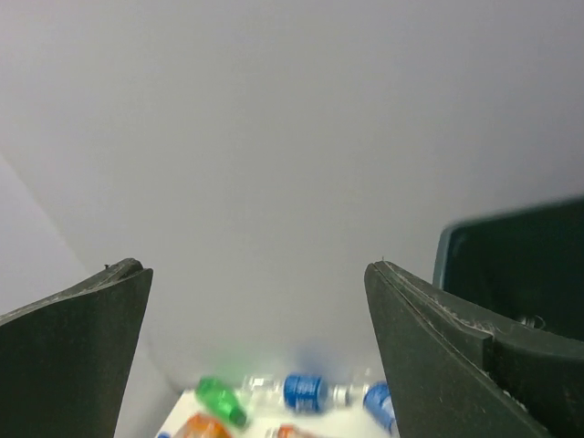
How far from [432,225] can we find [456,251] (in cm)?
12.7

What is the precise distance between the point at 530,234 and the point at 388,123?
20.3 centimetres

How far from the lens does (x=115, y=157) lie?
0.66 m

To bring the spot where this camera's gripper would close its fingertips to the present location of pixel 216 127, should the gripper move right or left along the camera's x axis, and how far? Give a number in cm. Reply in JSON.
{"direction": "left", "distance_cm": 9.8}

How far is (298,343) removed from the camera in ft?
2.44

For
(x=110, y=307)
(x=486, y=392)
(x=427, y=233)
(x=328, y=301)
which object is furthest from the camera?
(x=328, y=301)

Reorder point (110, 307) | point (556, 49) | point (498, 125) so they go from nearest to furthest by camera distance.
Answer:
point (110, 307)
point (556, 49)
point (498, 125)

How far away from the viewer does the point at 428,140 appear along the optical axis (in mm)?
503

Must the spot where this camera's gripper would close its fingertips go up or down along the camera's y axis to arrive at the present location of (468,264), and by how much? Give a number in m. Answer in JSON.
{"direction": "down", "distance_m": 0.031}

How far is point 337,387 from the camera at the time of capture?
0.75 meters

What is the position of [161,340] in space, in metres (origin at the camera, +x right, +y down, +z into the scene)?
(-0.300, 0.281, 0.893)

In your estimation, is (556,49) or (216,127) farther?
(216,127)

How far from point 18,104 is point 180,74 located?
35.0 centimetres

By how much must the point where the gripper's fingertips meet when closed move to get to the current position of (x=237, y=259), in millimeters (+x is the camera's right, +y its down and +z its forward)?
(-83, 54, 548)

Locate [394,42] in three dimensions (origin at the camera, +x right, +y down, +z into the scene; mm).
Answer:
(116, -201, 458)

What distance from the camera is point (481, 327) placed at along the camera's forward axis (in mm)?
86

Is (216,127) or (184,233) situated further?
(184,233)

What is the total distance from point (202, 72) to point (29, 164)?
446mm

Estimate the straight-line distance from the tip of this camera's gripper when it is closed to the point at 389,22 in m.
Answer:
0.40

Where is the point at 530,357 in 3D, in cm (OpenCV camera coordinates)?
(3.6, 2.1, 6.3)

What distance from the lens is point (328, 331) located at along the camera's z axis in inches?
27.89

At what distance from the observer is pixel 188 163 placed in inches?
24.60

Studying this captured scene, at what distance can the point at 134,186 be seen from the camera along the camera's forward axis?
68.5 centimetres

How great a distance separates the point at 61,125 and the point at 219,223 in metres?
0.33

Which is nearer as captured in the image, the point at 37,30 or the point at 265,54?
the point at 265,54

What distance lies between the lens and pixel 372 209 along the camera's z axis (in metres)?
0.57

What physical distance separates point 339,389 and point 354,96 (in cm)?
52.5
